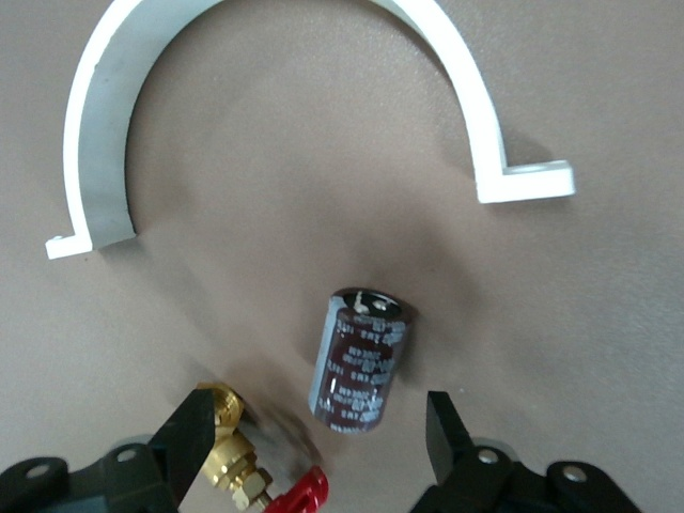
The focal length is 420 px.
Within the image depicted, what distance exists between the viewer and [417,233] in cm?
15.3

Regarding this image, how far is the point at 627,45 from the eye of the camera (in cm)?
12.2

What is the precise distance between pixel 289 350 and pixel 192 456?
5.9cm

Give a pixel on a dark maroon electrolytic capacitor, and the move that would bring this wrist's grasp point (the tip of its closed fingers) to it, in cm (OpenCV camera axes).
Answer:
[358,362], offset (1.5, -2.7, -2.2)

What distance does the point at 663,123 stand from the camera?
12.4 cm

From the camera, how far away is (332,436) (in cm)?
18.6

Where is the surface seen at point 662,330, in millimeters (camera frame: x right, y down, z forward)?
(107, 24, 139)

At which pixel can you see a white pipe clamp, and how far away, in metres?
(107, 128), 0.161 metres

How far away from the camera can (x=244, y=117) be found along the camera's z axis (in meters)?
0.159

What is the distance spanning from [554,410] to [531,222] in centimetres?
7.3

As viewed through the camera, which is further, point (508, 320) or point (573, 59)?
point (508, 320)

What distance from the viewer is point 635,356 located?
0.144m

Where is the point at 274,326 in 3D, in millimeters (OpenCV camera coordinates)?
(-31, 28, 180)

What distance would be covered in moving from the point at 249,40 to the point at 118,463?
14.2 centimetres

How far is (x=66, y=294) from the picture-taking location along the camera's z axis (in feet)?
0.684

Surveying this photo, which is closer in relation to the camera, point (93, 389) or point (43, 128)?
point (43, 128)

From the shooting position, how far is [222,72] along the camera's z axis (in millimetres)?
157

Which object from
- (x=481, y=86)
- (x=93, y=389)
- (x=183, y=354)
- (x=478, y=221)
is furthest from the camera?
(x=93, y=389)

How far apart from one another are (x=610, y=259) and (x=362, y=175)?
0.089m
